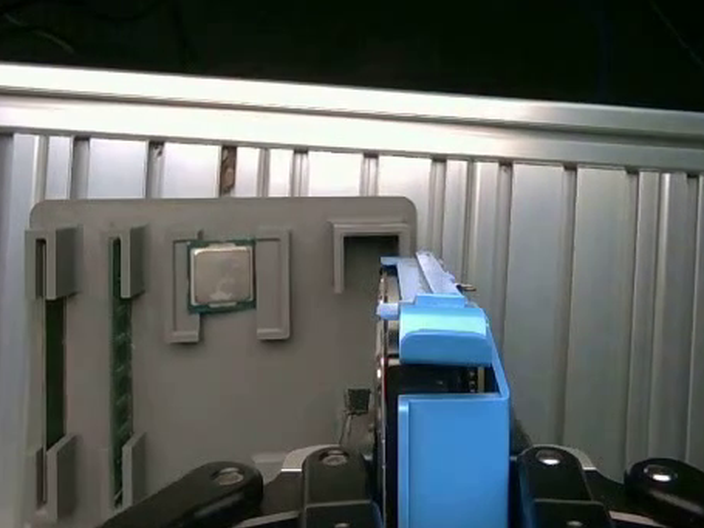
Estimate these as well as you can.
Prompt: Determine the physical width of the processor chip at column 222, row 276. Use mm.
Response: 32 millimetres

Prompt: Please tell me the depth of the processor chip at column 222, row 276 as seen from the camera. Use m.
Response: 0.324 metres

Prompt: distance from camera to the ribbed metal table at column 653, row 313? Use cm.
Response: 36.8 centimetres

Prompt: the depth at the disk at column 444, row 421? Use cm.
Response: 10.9 centimetres

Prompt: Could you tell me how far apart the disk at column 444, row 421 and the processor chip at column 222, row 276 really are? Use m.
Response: 0.239 metres

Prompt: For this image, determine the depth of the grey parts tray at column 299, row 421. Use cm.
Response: 33.5 centimetres

